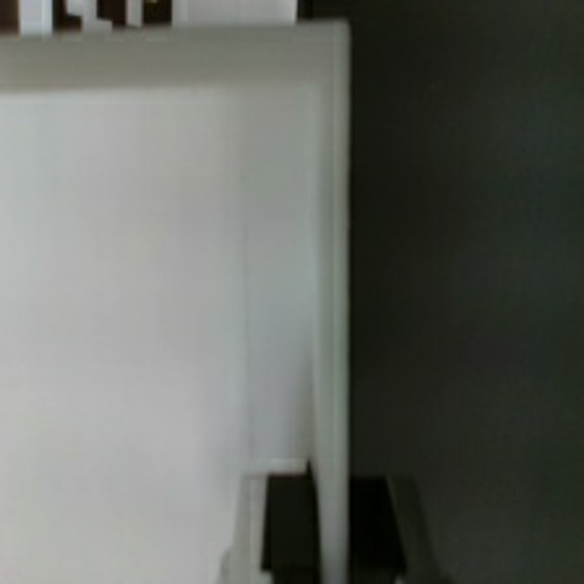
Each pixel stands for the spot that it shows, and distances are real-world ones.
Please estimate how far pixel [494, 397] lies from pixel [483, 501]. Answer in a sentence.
I'd say 3.1 centimetres.

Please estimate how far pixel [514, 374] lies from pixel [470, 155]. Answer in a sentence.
I'd say 6.4 centimetres.

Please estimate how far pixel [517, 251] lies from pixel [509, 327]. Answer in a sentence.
I'd say 2.0 centimetres.

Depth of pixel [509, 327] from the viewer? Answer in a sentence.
The camera is 19.5 centimetres from pixel [509, 327].

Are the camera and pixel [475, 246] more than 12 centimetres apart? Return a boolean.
True

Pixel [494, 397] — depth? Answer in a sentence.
Pixel [494, 397] sits about 19.9 centimetres away.

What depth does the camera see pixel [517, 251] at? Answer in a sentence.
The camera is 19.0 centimetres from pixel [517, 251].

